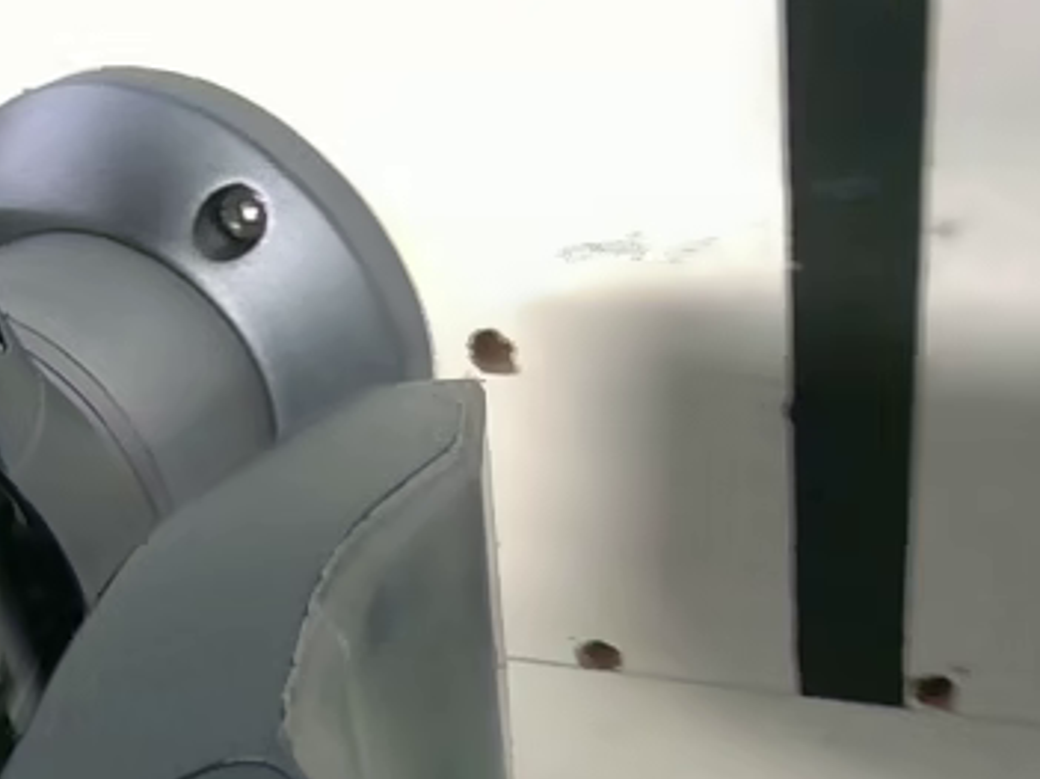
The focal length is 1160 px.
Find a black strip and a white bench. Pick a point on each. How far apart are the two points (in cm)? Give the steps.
Black strip: at (851, 265), depth ≈ 17.8 cm
White bench: at (644, 116), depth ≈ 17.6 cm
Offset across the image ≈ 3.9 cm
Depth offset = 17.8 − 17.6 = 0.2 cm
Distance = √(offset across the image² + depth offset²) = √(3.9² + 0.2²) = 3.9 cm
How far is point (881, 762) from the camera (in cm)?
23.0
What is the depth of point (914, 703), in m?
0.219
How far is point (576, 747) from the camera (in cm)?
25.7
